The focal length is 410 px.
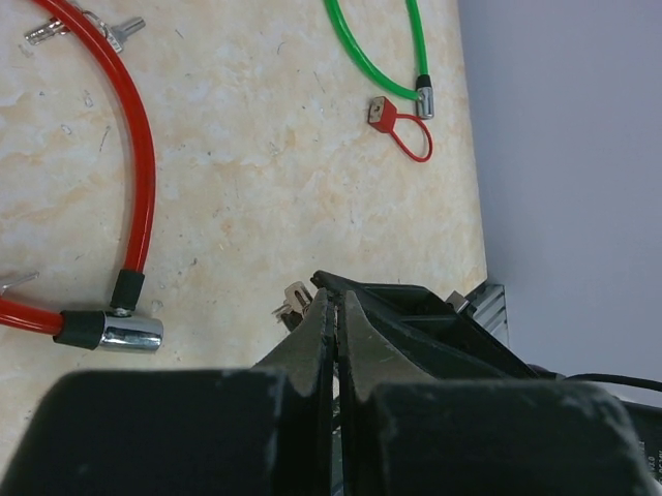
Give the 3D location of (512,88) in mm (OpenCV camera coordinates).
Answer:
(298, -271, 678)

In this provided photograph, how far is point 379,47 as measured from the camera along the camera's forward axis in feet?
1.63

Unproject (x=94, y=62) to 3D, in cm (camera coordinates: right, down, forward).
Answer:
(-15.9, -12.2, 26.2)

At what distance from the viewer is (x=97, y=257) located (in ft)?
0.87

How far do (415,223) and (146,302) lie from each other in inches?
14.61

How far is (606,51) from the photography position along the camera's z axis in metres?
0.59

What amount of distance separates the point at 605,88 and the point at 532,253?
0.930 ft

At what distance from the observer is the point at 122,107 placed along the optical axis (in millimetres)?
275

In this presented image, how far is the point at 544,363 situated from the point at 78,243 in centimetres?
78.2

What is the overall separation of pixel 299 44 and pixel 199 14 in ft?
0.36

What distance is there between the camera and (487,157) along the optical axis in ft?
2.40

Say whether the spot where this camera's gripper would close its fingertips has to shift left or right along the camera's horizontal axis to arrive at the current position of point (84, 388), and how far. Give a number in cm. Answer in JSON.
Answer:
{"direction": "left", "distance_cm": 2.2}

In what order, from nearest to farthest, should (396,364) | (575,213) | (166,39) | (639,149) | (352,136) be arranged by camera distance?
(396,364), (166,39), (352,136), (639,149), (575,213)

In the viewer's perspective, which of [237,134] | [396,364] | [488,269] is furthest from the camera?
[488,269]

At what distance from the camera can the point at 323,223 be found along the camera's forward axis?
1.389ft

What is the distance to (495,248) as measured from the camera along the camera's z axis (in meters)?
0.76

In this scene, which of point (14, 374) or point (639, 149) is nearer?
point (14, 374)

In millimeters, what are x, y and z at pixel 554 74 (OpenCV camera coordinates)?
(347, -276, 635)

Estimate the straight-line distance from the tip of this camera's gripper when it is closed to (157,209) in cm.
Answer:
20.1

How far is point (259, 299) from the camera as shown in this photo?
1.188ft

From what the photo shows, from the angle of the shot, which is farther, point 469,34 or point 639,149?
point 469,34

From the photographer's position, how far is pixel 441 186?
24.17 inches

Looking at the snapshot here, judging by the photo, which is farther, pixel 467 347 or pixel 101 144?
pixel 101 144

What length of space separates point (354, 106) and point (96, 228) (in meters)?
0.30

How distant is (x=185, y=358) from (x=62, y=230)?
12.6 cm

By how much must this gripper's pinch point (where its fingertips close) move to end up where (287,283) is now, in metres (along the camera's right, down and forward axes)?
(-0.048, 0.014, 0.237)

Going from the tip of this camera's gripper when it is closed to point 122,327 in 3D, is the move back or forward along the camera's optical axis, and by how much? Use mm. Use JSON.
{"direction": "forward", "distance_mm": 104}
